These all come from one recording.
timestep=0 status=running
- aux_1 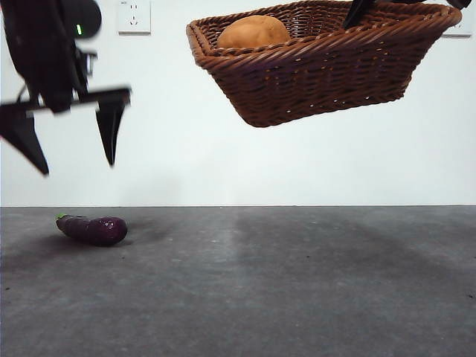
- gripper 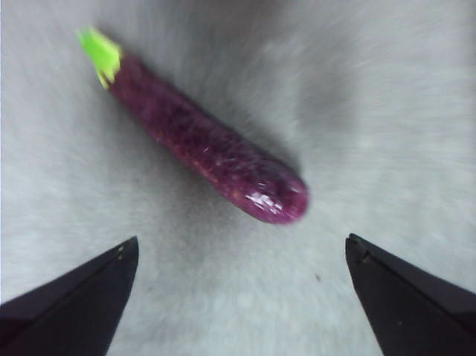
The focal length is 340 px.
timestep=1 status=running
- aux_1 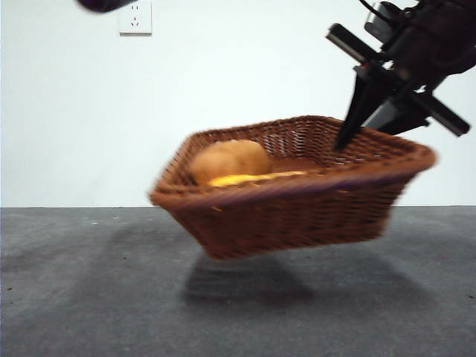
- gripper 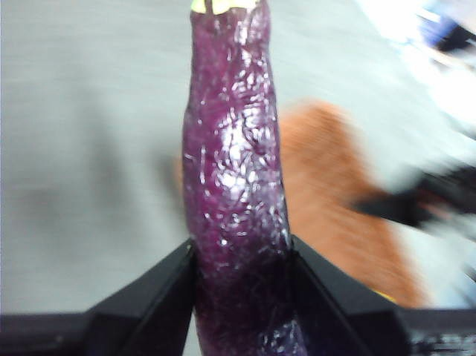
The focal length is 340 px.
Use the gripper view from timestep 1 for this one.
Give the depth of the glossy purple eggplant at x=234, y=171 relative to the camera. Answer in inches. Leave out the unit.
4.2
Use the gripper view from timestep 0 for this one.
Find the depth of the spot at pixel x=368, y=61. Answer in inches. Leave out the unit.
10.4
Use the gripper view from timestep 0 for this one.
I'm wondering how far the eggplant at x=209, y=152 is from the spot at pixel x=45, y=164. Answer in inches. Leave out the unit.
4.4
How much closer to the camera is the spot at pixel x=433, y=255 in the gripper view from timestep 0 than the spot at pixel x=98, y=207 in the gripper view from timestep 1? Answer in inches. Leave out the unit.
5.4
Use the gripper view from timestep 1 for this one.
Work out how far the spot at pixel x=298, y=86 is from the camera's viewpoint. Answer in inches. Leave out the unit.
26.2
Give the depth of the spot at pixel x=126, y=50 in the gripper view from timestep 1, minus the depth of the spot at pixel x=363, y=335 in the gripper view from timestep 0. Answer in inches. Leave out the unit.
10.8
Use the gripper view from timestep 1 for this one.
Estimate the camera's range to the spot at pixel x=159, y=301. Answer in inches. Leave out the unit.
3.4
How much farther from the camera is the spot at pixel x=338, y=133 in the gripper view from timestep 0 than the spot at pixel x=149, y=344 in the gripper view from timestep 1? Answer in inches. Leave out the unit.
7.0
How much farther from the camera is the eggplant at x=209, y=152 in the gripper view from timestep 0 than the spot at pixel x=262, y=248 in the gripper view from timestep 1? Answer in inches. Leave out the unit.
4.1
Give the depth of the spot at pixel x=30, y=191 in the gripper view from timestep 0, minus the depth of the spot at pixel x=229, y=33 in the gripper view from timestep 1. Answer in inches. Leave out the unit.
4.8
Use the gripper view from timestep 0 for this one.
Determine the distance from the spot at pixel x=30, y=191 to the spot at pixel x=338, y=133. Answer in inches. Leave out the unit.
8.8
